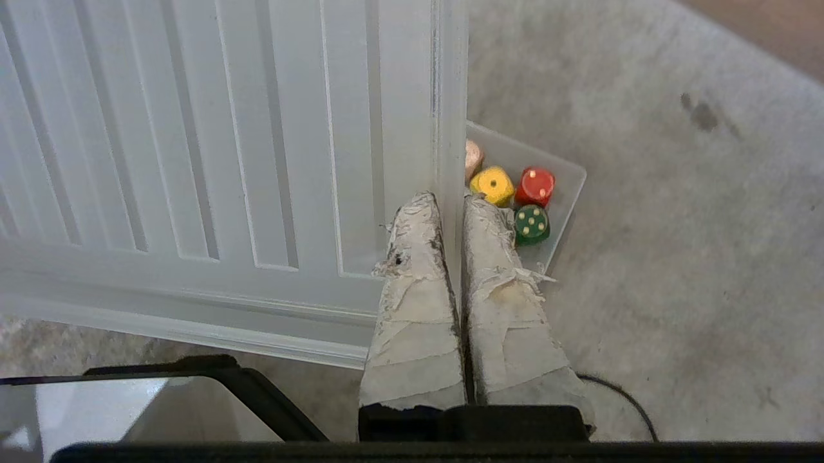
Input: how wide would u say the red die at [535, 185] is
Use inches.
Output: Roughly 2.0 in.
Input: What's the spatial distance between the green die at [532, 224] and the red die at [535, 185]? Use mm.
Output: ~58 mm
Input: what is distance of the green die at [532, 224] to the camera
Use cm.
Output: Its depth is about 58.6 cm.
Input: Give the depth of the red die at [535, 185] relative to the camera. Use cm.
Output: About 59.6 cm from the camera.
